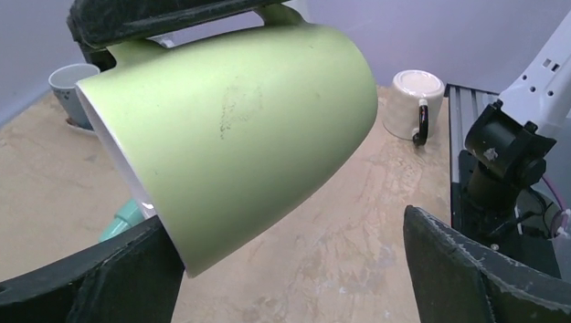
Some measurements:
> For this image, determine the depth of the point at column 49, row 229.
0.507 metres.
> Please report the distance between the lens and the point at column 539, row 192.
0.520 metres.
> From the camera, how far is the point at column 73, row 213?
0.525 metres.
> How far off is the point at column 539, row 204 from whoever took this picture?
0.496 metres.
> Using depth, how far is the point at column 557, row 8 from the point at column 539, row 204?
0.336 metres.
